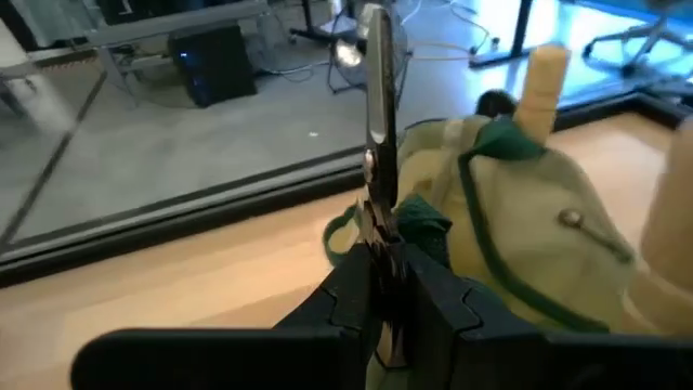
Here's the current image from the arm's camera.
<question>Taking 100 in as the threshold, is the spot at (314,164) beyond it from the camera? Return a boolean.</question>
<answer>false</answer>
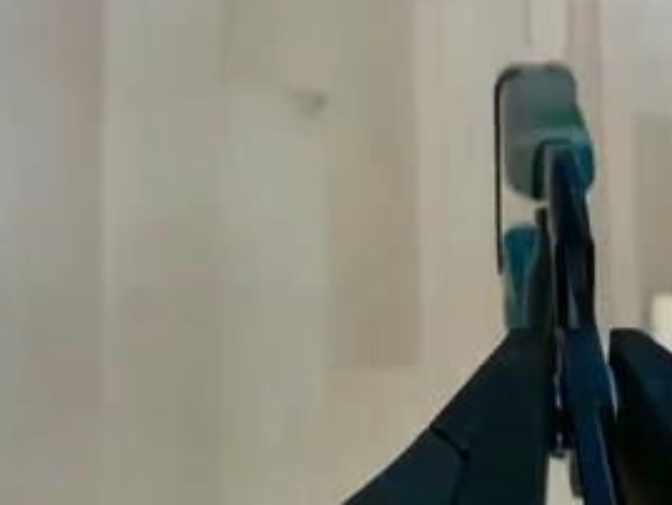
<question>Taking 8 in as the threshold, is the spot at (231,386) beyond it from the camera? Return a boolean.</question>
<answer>true</answer>
